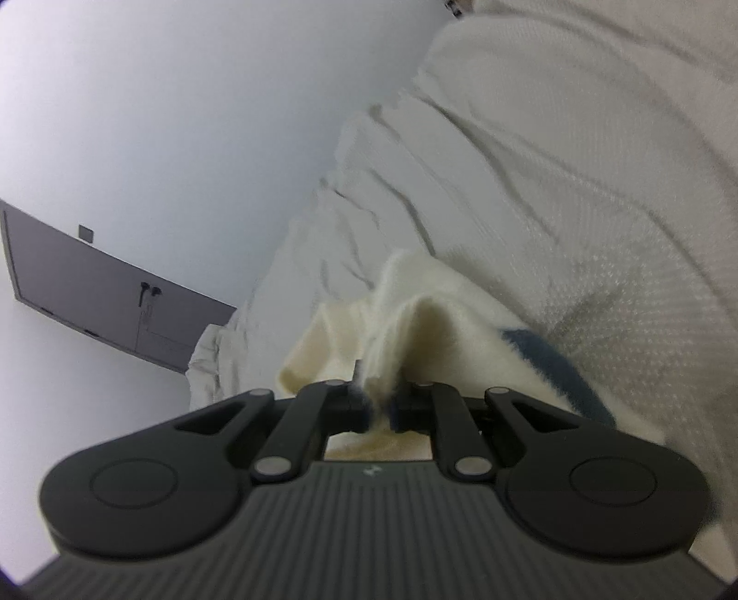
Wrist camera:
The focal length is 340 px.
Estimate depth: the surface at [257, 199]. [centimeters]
115.9 centimeters.
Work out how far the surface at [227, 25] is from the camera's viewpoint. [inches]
27.1 inches.
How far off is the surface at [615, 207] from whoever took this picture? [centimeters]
16.8 centimeters.
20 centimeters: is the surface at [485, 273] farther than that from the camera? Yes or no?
Yes.
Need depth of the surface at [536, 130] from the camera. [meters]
0.231 meters.
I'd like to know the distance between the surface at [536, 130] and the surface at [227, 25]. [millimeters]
946 millimeters.
